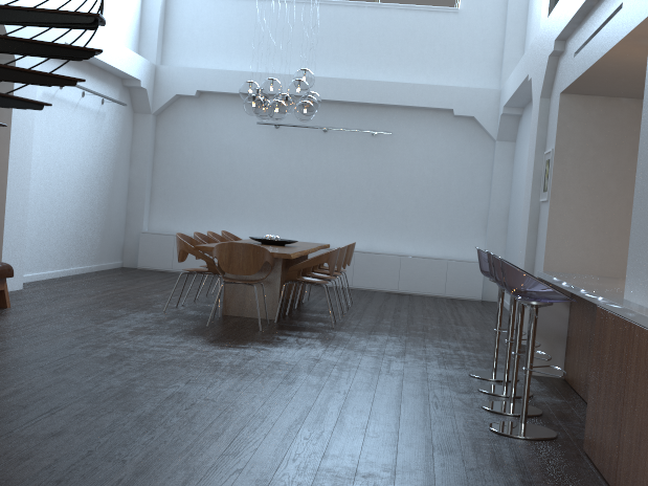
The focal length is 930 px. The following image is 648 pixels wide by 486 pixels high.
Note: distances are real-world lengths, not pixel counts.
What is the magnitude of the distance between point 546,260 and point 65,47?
482cm

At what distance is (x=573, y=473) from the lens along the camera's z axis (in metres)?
4.60

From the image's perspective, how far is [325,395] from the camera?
19.8 feet

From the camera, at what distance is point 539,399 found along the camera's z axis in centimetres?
655

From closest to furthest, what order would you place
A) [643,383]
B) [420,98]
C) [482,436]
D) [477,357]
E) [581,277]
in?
[643,383], [482,436], [581,277], [477,357], [420,98]

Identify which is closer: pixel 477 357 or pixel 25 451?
pixel 25 451

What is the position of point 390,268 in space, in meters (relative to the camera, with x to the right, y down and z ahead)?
(1.07, 0.41, 14.76)

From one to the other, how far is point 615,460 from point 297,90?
6.25 metres

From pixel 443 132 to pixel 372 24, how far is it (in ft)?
6.91

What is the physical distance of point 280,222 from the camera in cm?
1539

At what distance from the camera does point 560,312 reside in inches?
298

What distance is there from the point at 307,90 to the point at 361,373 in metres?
3.87

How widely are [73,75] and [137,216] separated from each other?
333cm

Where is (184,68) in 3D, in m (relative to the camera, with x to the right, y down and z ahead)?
(-2.27, -2.84, 15.17)

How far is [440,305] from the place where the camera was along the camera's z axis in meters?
13.3

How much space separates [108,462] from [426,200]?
1145 cm

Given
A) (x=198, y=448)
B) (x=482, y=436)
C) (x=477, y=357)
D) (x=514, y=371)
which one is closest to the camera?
(x=198, y=448)

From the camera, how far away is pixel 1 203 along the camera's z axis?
399 inches

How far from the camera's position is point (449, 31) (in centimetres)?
1503

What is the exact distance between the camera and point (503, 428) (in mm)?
5423

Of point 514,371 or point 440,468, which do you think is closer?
point 440,468

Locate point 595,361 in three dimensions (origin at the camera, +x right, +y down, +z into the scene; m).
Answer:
(1.46, 0.64, 5.00)

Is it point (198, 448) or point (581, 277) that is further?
point (581, 277)
